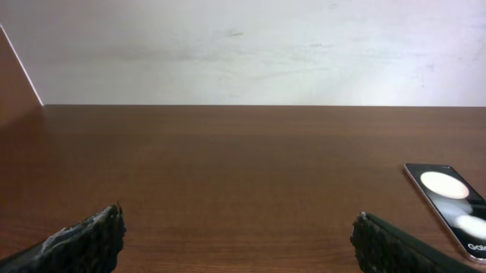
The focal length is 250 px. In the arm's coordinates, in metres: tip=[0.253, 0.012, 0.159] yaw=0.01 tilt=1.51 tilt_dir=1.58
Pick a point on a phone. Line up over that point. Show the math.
Phone: pixel (458, 204)
Going straight down, the gripper lands: below the image
Offset right in the image: about 0.278 m
Offset up in the image: about 0.170 m
Image right, in the arm's axes = (cos(yaw), sin(yaw)) = (cos(0.01), sin(0.01)) = (1.000, 0.010)
Image up, in the arm's axes = (-sin(yaw), cos(yaw)) = (-0.010, 1.000)
Move = offset right * image right + offset up * image up = 0.278 * (1.000, 0.010) + 0.170 * (-0.010, 1.000) = (0.276, 0.173) m
Goal = tip + move = (0.253, 0.012) + (0.276, 0.173) = (0.529, 0.185) m
Distance to move = sqrt(0.276^2 + 0.173^2) = 0.326 m
Lined up to begin with (within 0.02 m)? 0.326 >= 0.02, so no
